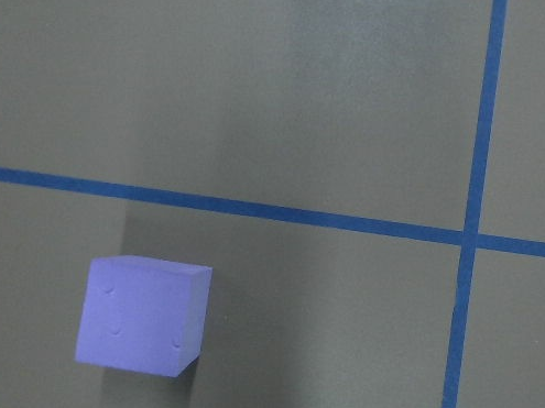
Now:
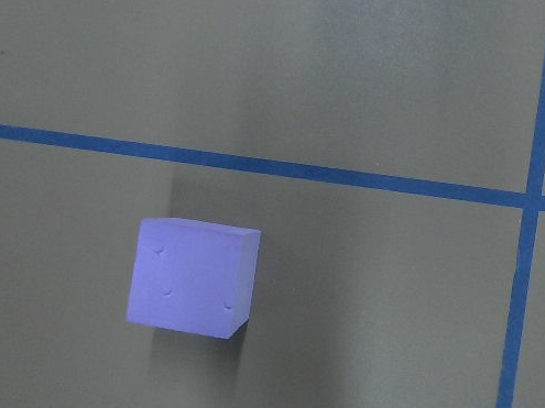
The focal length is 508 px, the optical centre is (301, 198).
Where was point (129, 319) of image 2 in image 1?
[77, 359]
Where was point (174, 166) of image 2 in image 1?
[128, 204]
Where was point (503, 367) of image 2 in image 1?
[445, 398]
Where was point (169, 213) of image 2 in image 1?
[121, 252]
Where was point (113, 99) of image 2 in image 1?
[68, 138]
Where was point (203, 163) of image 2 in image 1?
[156, 201]
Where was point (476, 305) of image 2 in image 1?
[418, 338]
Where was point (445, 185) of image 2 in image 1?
[389, 223]
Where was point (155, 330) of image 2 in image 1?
[105, 369]
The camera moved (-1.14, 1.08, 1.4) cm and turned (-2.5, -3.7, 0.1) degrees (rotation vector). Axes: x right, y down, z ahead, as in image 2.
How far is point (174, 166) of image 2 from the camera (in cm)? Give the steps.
Same point in image 1: (128, 204)
Lens distortion: small
With the camera's turn undone = (128, 204) rotated by (2.5, 3.7, -0.1) degrees = (164, 182)
Disparity in y = 182 - 166 = 16 px
Pixels from centre = 182 - 198 = -16 px
Depth = (focal length * move down - pixels from centre * move ahead) / disparity = (508 * 1.08 - (-16) * 1.4) / 16 = (548.64 - (-22.4)) / 16 = 571.04 / 16 = 35.7 cm
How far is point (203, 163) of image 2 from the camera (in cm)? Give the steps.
Same point in image 1: (156, 201)
Lens distortion: small
With the camera's turn undone = (156, 201) rotated by (2.5, 3.7, -0.1) degrees = (191, 179)
Disparity in y = 179 - 163 = 16 px
Pixels from centre = 179 - 198 = -19 px
Depth = (focal length * move down - pixels from centre * move ahead) / disparity = (508 * 1.08 - (-19) * 1.4) / 16 = (548.64 - (-26.6)) / 16 = 575.24 / 16 = 36.0 cm
